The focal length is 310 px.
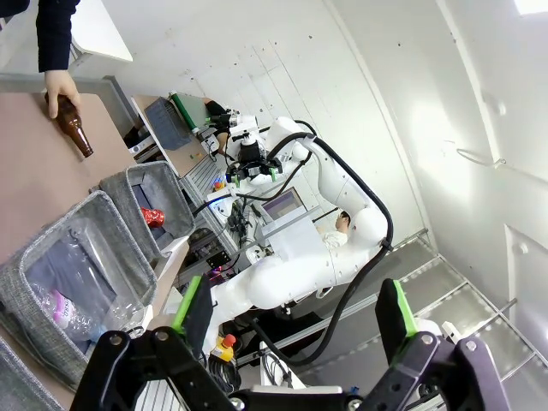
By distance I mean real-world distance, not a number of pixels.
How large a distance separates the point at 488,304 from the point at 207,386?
3.845 m

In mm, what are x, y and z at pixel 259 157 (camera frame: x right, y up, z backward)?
(-40, 150, -870)

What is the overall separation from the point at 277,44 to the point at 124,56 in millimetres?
2370

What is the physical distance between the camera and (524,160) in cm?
162.1

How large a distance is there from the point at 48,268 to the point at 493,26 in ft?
7.374

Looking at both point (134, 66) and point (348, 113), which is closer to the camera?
point (134, 66)

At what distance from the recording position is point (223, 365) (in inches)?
38.61

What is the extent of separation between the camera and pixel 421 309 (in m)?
3.305

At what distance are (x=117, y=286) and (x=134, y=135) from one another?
245.9 centimetres

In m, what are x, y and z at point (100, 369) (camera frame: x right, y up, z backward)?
(-0.054, -0.050, -0.077)

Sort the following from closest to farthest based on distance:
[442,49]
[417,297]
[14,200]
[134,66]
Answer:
[14,200], [442,49], [134,66], [417,297]

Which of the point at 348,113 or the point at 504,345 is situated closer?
the point at 504,345

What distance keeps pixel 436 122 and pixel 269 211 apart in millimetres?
1825

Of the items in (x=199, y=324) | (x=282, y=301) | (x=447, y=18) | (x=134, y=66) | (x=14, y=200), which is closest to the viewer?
(x=199, y=324)

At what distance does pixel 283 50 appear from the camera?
3.201 metres

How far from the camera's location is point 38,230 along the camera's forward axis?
43.0cm

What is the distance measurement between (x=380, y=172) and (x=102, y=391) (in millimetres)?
4054

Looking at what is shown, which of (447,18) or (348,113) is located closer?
(447,18)

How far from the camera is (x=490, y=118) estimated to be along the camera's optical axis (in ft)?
5.899

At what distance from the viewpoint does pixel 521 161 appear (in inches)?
65.22

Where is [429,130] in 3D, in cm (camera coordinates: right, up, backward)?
(157.2, 80.3, -280.4)

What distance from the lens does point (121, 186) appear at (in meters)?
0.610

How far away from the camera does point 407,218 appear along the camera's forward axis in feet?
13.572
